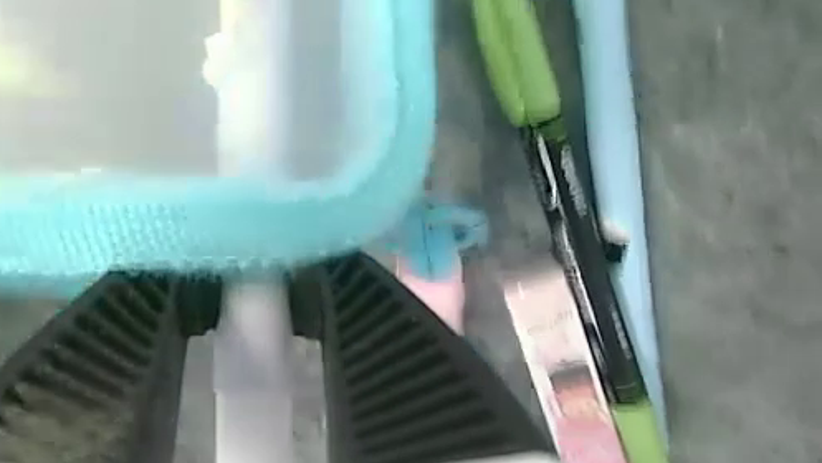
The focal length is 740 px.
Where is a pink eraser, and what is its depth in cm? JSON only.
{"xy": [556, 374], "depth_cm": 18.6}
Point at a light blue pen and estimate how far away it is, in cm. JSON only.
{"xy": [617, 174], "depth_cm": 18.4}
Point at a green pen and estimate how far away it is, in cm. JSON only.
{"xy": [553, 209], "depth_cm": 18.4}
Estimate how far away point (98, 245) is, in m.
0.111
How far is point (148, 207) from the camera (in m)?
0.111
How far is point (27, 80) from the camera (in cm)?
18.0
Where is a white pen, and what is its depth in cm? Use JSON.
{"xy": [253, 404], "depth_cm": 13.0}
